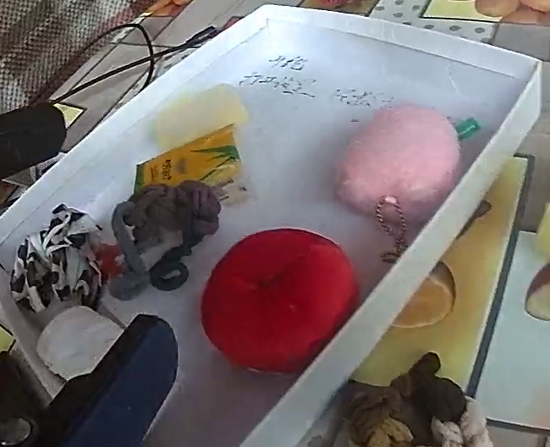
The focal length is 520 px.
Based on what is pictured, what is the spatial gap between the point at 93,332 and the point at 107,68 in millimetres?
371

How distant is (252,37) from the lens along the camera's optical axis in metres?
0.426

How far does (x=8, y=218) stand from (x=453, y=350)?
0.991ft

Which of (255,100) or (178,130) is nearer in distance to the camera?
(178,130)

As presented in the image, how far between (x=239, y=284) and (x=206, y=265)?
56mm

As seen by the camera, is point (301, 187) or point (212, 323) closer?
point (212, 323)

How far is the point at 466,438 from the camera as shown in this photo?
176 mm

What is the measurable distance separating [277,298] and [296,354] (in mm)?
24

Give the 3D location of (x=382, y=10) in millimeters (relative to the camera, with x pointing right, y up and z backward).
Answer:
(93, 195, -444)

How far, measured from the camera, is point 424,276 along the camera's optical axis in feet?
0.805

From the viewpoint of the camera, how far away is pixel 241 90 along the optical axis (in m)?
0.415

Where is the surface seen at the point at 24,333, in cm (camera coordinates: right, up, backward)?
(-14.7, -6.5, -27.4)

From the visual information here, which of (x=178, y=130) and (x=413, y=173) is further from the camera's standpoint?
(x=178, y=130)

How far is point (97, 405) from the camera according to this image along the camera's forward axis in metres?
0.085

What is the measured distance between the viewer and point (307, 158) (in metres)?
0.332

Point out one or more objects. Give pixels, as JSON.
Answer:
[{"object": "brown knotted rope", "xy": [419, 433]}]

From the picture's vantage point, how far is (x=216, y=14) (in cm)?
54.2

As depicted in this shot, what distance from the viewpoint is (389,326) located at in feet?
0.776
